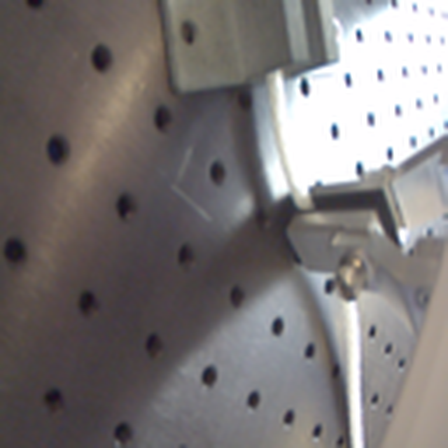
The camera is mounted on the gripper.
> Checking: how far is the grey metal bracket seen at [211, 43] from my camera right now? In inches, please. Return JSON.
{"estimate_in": 4.7}
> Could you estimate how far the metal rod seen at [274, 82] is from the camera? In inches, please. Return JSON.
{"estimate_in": 5.0}
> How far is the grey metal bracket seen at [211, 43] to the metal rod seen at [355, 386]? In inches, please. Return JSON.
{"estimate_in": 5.4}
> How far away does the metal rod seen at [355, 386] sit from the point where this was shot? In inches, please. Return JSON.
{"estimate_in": 6.7}
